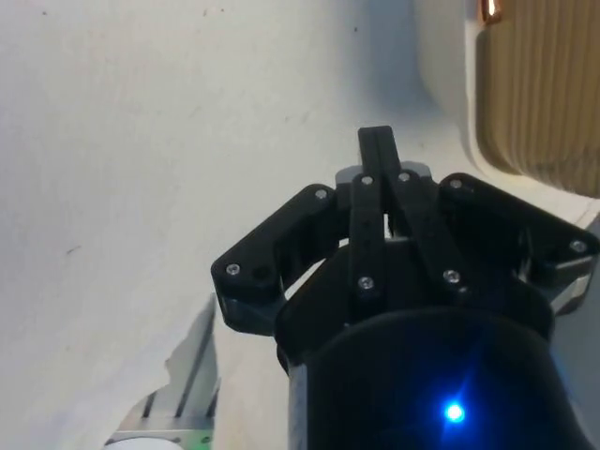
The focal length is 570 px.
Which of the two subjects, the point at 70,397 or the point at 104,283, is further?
the point at 70,397

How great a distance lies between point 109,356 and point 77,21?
0.360 metres

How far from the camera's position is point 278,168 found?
0.554m

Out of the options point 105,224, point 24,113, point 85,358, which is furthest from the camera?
point 85,358

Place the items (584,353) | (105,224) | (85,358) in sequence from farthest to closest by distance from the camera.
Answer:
(584,353) > (85,358) > (105,224)

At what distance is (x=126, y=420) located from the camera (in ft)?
2.288

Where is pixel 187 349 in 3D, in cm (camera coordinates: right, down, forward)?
(-13.1, 13.1, 65.8)

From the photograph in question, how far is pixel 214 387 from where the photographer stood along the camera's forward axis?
705 mm

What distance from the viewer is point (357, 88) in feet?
1.726

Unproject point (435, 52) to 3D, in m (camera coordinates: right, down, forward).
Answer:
(0.106, -0.146, 0.456)

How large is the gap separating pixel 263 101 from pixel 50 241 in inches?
9.37

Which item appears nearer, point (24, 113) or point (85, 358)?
point (24, 113)

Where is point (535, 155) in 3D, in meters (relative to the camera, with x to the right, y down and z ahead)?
(0.161, -0.055, 0.395)

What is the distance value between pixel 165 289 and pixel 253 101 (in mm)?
223

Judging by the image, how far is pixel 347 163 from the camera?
1.870ft

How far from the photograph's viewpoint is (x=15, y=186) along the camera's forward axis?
1.631 ft

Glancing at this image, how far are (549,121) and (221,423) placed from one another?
0.539 metres

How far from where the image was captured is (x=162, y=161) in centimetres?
51.9

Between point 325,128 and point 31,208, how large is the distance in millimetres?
277

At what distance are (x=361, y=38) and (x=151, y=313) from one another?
353 millimetres

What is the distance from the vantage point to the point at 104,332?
61.4cm

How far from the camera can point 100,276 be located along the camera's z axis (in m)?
0.572

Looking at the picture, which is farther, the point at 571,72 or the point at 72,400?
the point at 72,400
